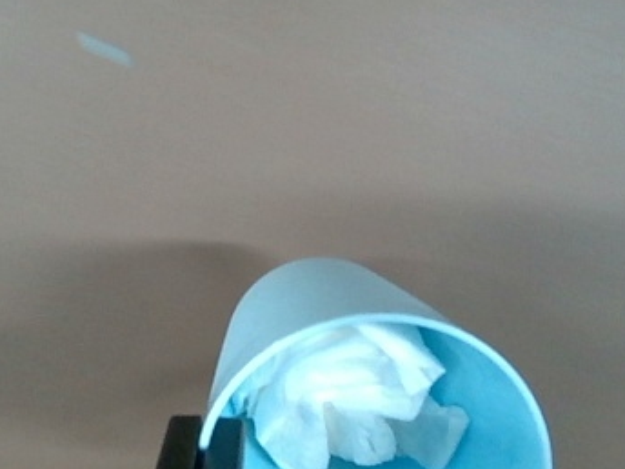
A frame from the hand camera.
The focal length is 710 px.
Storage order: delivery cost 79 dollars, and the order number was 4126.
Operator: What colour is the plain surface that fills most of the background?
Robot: Brownish beige.
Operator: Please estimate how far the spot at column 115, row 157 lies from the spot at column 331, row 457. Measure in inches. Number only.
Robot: 4.9
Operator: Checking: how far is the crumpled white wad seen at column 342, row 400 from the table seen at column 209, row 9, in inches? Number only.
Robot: 5.4
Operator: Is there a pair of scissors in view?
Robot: No, there isn't.
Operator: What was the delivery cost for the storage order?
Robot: The delivery cost was 79 dollars.
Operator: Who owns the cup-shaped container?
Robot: I can't tell from the photo who owns it.
